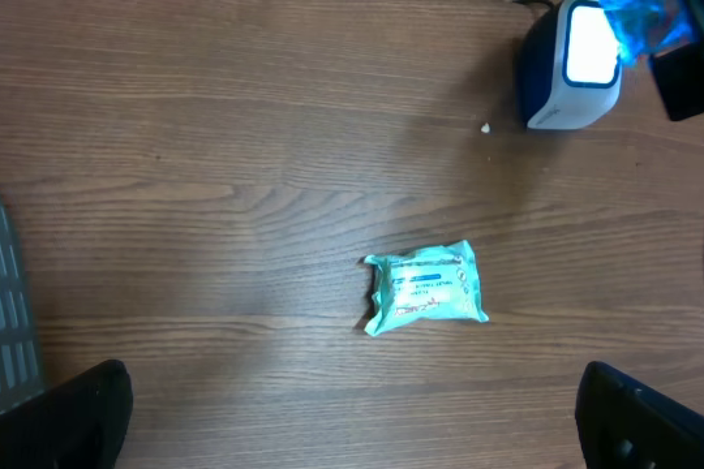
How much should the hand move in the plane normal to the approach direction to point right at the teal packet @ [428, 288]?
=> 0.074 metres right; 0.144 metres down
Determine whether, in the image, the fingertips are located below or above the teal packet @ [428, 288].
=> below
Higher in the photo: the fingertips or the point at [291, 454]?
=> the fingertips
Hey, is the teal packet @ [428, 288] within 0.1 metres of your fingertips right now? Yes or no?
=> no
